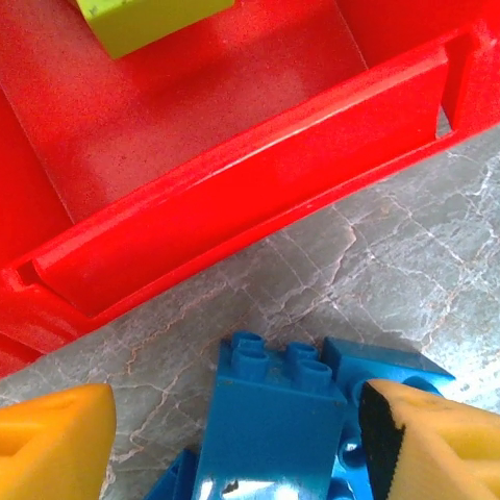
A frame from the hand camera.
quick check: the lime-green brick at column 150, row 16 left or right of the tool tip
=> Left.
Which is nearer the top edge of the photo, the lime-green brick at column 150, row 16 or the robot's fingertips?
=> The lime-green brick at column 150, row 16.
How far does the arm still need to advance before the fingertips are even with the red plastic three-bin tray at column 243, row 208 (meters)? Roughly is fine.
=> 0.01 meters.
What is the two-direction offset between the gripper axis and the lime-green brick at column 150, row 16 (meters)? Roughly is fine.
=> Left 0.02 meters, up 0.08 meters.
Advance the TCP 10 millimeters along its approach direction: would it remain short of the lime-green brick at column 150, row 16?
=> Yes.
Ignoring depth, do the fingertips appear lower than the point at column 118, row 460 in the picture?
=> No.
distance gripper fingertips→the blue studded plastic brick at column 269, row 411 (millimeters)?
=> 9 millimeters.
